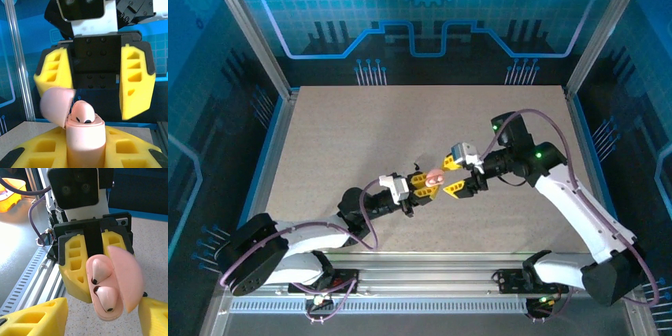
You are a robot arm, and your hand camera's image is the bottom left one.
A gripper closing on the lid at (126, 280) needs an opening of about 1.6 centimeters.
In the real world, the longest dimension of the lid at (126, 280) is about 3.8 centimeters.
The photo places the open pink case at (108, 314) at a depth of 9.0 centimeters.
The lid at (126, 280) lies at roughly 8.6 centimeters from the camera.
